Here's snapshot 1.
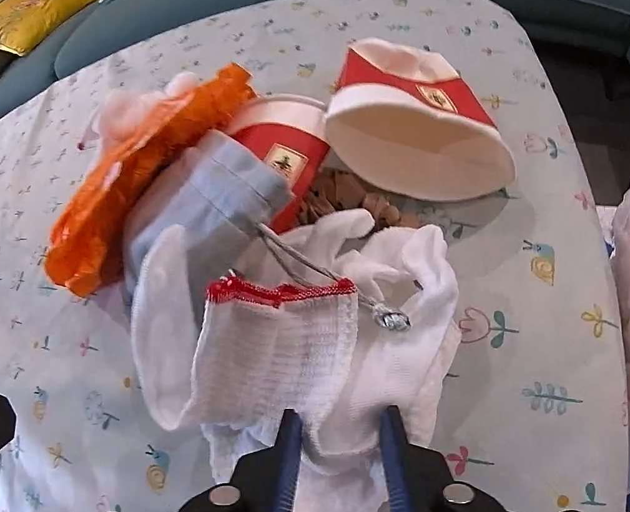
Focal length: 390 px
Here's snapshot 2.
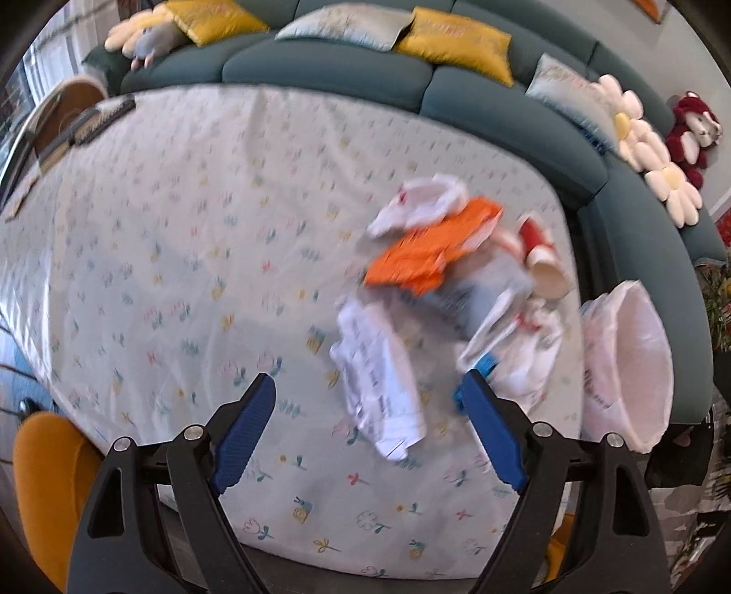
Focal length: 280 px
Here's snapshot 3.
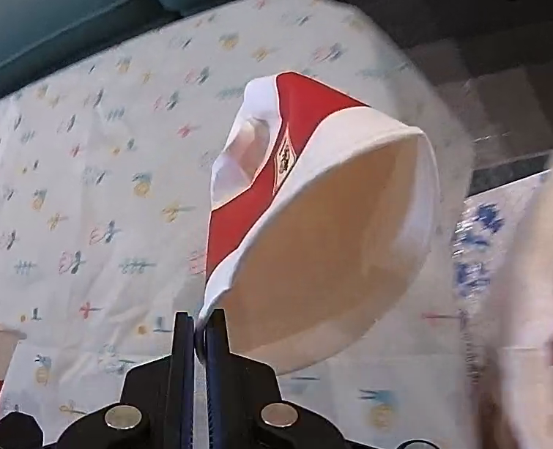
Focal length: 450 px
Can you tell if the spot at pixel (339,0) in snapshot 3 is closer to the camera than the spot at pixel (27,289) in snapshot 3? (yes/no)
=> No
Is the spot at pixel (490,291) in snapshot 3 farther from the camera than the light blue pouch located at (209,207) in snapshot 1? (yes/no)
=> Yes
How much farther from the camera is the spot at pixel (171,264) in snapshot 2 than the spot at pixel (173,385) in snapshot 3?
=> 13.7 centimeters
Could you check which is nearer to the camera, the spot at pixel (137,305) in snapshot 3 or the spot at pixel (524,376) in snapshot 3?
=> The spot at pixel (524,376) in snapshot 3
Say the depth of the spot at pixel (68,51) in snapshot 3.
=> ~74.9 centimeters
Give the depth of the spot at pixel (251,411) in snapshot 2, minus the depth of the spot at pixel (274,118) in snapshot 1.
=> -7.4 centimeters
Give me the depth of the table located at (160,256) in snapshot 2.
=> ~22.9 centimeters
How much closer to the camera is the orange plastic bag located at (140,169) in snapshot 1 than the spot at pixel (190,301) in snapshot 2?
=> 6.4 centimeters
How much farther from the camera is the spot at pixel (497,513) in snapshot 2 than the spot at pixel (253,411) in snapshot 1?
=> 4.9 centimeters
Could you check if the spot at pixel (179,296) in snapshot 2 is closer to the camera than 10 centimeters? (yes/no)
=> No
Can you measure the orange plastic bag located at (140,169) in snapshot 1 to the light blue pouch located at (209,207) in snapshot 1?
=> ~5.0 centimeters
